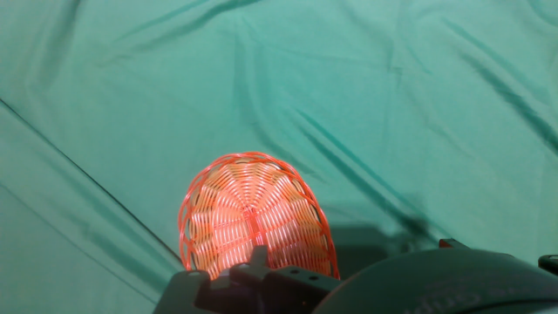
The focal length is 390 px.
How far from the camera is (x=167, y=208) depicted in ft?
1.400

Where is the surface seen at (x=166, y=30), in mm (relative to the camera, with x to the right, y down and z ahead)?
(-127, -138, 424)

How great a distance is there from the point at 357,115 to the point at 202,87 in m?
0.170

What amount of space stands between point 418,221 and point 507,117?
0.145 m

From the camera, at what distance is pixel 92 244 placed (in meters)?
0.427

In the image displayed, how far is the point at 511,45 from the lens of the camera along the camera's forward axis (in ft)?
1.378

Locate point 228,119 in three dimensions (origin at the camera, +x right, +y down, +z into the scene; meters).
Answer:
(-0.060, -0.043, 0.425)

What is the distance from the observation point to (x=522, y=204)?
424mm

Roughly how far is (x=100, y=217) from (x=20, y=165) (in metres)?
0.103

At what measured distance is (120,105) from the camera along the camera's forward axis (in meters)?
0.425

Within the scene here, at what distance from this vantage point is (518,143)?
0.423 m

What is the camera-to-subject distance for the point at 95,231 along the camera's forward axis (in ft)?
1.401

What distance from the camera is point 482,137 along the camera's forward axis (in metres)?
0.423

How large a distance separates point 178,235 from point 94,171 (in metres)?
0.113

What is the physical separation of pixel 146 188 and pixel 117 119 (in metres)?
0.080

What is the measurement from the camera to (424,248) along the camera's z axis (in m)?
0.426

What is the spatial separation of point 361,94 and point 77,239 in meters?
0.343

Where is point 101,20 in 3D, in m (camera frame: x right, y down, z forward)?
(-0.195, -0.148, 0.423)
